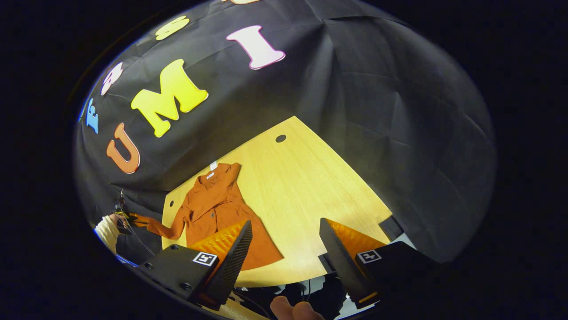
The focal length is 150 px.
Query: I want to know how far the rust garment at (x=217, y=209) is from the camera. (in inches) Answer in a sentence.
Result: The picture puts the rust garment at (x=217, y=209) at a depth of 20.3 inches.
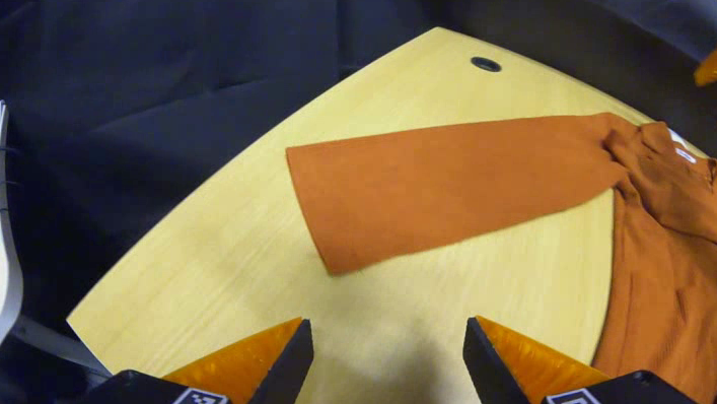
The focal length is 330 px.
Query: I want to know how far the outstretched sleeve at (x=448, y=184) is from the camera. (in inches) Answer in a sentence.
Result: The picture puts the outstretched sleeve at (x=448, y=184) at a depth of 10.6 inches.
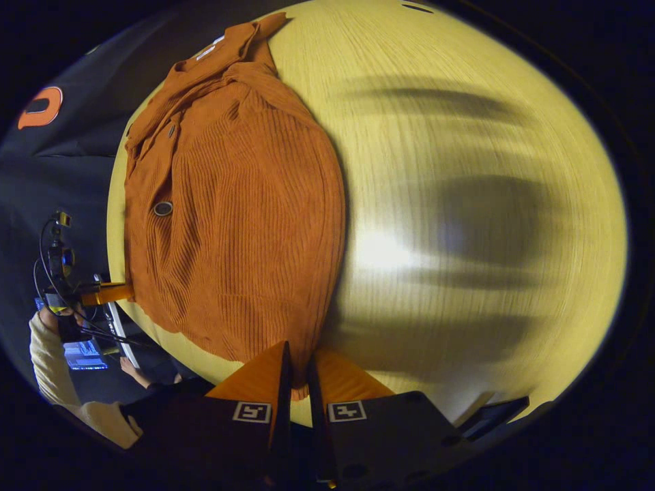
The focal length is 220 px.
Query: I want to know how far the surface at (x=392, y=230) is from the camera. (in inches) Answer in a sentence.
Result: The picture puts the surface at (x=392, y=230) at a depth of 4.5 inches.
